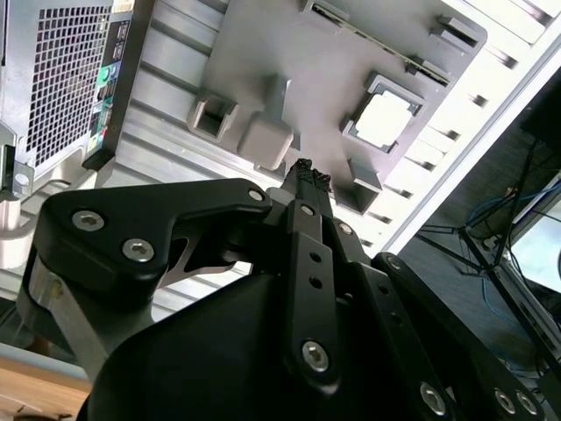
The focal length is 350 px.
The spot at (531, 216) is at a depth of 1.237 metres.
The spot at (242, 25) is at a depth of 0.309 metres.
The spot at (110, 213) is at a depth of 0.078 metres.
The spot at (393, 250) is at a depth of 0.440 metres.
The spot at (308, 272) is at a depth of 0.086 metres.
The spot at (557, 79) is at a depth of 1.090 metres.
